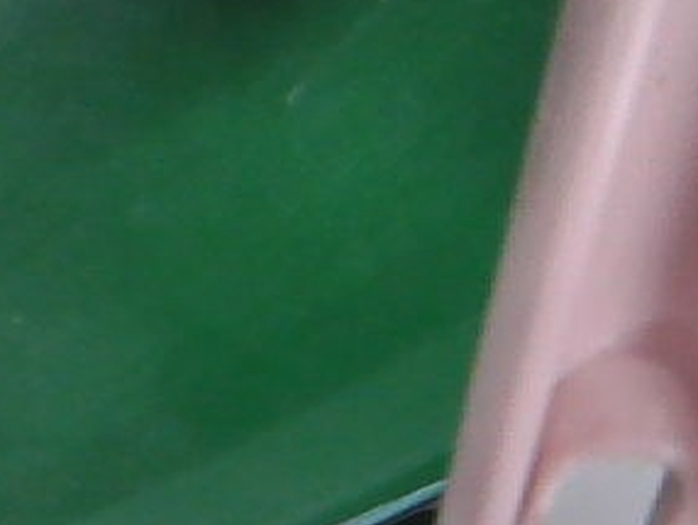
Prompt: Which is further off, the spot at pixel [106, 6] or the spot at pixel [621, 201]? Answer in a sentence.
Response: The spot at pixel [106, 6] is deeper.

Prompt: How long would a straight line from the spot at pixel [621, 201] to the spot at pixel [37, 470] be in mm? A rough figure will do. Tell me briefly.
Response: Approximately 178 mm.

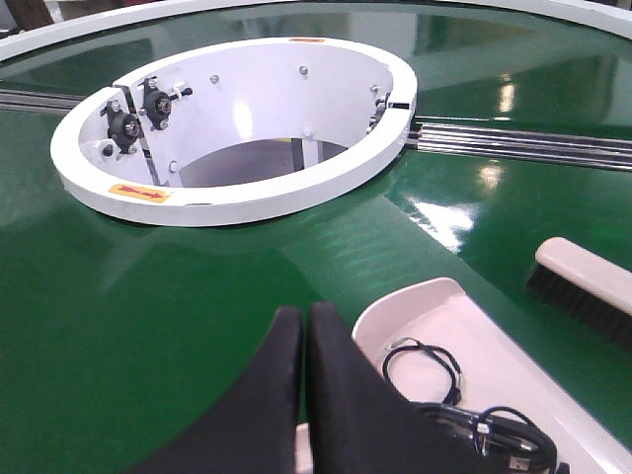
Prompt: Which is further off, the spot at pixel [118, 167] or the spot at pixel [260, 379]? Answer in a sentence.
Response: The spot at pixel [118, 167] is deeper.

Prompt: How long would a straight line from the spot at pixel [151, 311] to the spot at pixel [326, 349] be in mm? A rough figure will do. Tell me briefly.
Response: Approximately 437 mm.

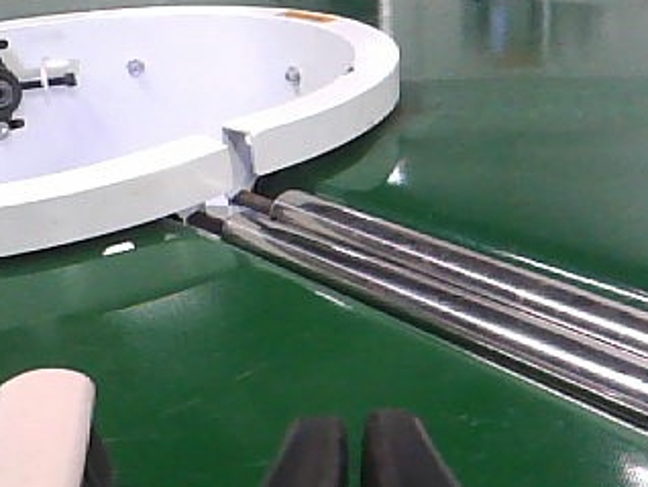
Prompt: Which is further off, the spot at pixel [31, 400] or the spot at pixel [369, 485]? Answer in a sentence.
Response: The spot at pixel [31, 400] is deeper.

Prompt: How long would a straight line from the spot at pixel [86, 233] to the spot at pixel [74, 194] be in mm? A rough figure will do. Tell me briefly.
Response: Approximately 25 mm.

